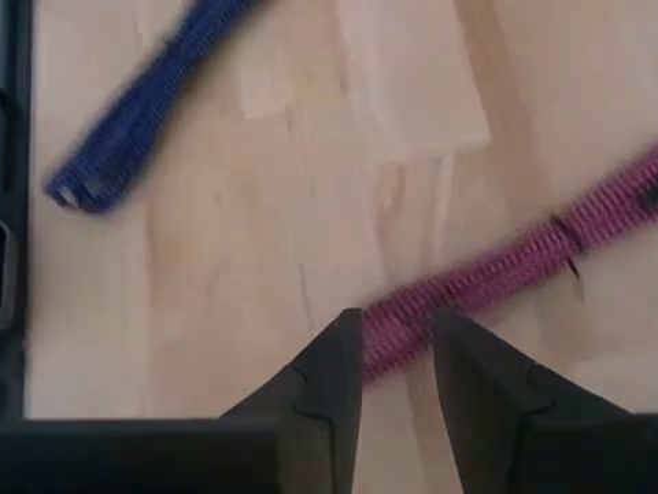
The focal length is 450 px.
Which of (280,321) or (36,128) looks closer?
(280,321)

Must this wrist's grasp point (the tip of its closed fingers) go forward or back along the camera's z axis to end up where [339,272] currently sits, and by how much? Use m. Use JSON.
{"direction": "forward", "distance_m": 0.051}

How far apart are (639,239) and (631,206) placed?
14 mm

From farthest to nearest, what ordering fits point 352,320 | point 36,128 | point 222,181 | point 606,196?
point 36,128 → point 222,181 → point 606,196 → point 352,320

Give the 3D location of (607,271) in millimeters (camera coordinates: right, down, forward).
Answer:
(89, 8, 136)

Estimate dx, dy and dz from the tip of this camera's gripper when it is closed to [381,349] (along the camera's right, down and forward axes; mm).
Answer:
(-1, 12, 29)

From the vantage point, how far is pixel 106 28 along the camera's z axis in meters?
0.217

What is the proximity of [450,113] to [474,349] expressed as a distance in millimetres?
108

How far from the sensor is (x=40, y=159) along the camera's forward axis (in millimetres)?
209

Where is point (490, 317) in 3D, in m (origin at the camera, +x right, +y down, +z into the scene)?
(0.053, 0.023, 0.142)

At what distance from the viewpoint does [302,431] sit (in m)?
0.037

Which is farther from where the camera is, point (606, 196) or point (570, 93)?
point (570, 93)

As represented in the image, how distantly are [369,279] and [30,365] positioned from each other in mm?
141

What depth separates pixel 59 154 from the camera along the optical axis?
206mm

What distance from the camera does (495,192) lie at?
151mm

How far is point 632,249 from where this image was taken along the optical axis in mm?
136

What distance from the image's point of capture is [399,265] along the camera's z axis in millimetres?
154

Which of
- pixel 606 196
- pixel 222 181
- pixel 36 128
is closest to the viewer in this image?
pixel 606 196

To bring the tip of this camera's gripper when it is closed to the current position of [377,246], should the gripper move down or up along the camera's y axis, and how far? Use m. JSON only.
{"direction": "up", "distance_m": 0.019}

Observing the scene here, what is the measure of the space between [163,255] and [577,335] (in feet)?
0.499

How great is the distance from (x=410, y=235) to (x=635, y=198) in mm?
71

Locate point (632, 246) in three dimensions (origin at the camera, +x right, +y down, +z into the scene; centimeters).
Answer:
(9.7, 0.0, 13.6)

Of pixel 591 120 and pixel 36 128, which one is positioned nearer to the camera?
pixel 591 120

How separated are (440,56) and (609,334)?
0.115 m

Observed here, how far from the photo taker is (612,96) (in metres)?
0.147

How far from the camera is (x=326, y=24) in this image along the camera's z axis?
184 mm

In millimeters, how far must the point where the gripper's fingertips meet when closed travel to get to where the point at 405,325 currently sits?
28
